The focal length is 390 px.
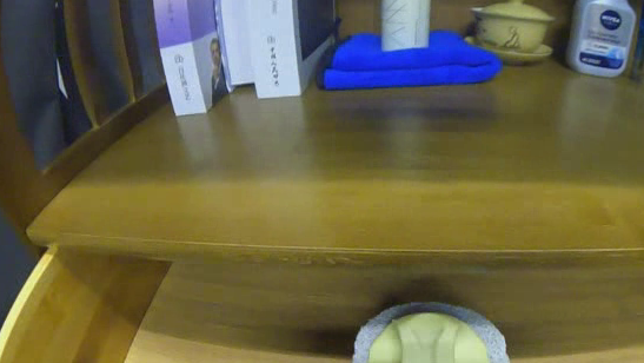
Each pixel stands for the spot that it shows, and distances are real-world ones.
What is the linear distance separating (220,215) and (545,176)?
151 millimetres

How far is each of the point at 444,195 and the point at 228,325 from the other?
0.592ft

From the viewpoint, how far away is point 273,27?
258mm

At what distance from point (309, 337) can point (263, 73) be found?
21.3 cm

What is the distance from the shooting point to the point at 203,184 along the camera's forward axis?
0.643 feet

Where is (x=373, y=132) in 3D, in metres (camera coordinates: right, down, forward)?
(0.028, -0.032, 0.218)

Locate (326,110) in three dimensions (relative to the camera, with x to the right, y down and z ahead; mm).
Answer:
(1, -55, 257)

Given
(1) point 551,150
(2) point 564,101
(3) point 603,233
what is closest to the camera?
(3) point 603,233

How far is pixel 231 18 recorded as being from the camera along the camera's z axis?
0.278 meters

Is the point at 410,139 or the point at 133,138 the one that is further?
the point at 133,138

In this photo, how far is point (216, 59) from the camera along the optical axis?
0.291 m

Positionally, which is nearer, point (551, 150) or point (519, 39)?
point (551, 150)

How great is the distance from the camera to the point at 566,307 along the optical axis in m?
0.203

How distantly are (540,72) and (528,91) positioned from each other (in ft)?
0.239

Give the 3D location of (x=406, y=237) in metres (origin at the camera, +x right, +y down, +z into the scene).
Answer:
(0.031, 0.023, 0.138)

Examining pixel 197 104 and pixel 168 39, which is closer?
pixel 168 39

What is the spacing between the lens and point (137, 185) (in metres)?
0.209

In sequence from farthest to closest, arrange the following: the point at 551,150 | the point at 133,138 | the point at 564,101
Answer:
the point at 133,138, the point at 564,101, the point at 551,150

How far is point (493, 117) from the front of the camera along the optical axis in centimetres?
22.2

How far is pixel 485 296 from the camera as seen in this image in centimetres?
22.6

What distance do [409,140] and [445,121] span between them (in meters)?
0.036

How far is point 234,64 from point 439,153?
7.96 inches

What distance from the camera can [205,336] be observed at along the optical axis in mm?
239
